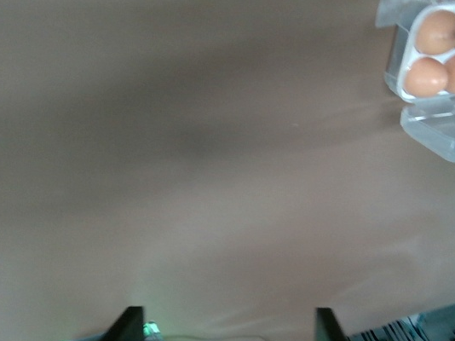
Starting from the current fingertip position, how should the arm move in the gripper frame to reach the egg at <425, 78>? Answer in mm. Answer in JSON. Count right and down and forward as positive.
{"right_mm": 197, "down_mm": -167, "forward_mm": 203}
